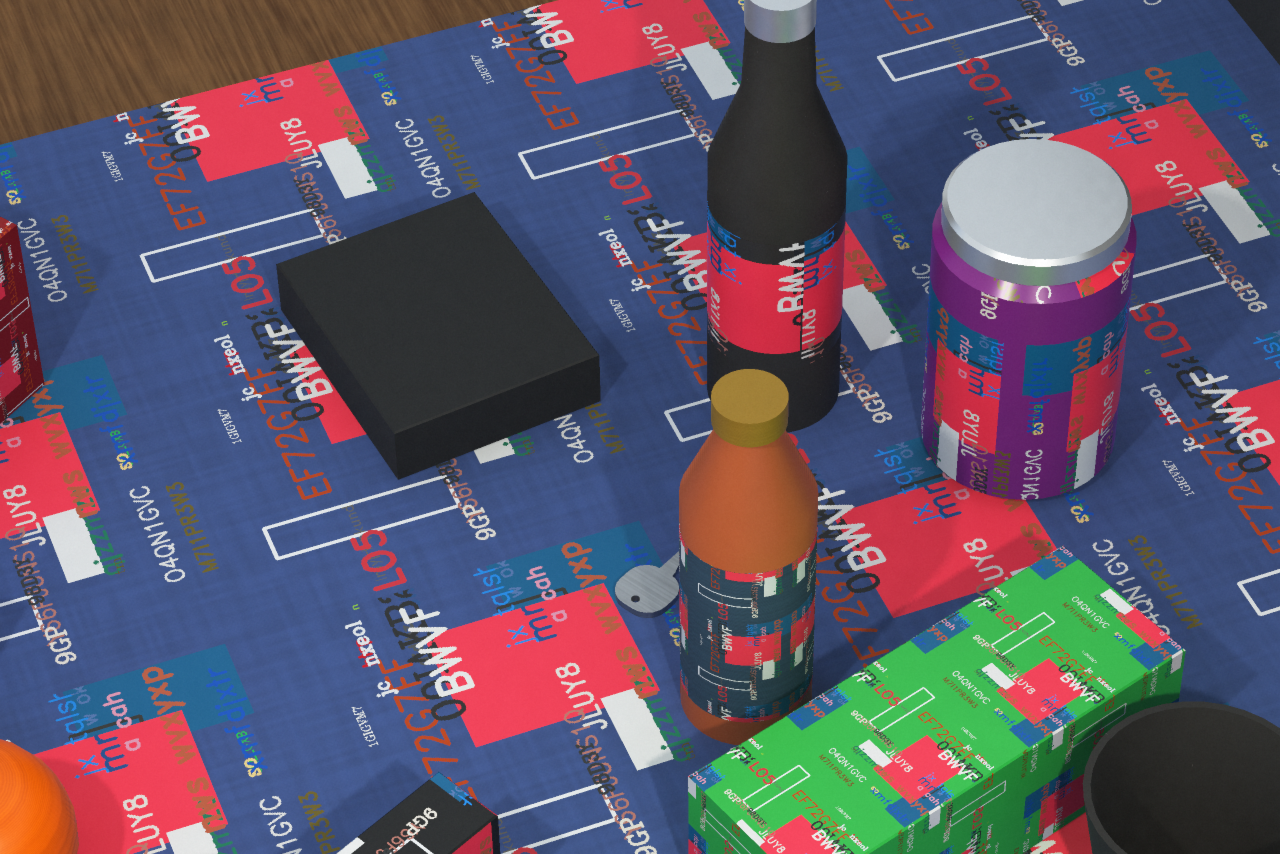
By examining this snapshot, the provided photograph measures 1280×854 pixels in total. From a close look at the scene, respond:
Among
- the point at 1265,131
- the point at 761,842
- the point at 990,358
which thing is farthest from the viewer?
the point at 1265,131

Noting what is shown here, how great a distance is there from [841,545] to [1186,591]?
150 mm

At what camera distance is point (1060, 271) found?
1.578 meters

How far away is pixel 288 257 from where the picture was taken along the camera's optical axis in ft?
5.884

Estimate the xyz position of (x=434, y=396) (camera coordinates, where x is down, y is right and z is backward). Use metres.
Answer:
(-0.013, -0.091, -1.684)

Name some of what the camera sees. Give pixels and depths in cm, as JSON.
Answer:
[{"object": "jar", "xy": [1027, 319], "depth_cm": 159.3}, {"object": "key", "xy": [649, 589], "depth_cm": 163.9}]

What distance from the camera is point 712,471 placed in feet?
4.886

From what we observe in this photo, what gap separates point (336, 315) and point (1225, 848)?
47.4 centimetres

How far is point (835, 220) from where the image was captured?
1.634 m

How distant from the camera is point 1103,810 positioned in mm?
1489

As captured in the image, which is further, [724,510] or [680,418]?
[680,418]

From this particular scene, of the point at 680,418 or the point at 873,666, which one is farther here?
the point at 680,418

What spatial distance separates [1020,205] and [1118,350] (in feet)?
0.275

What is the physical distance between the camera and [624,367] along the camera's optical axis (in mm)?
1739

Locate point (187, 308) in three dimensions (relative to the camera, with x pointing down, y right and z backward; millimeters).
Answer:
(-55, -210, -1770)

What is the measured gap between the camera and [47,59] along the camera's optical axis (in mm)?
3306

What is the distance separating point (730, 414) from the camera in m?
1.468

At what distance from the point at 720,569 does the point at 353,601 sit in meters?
0.205
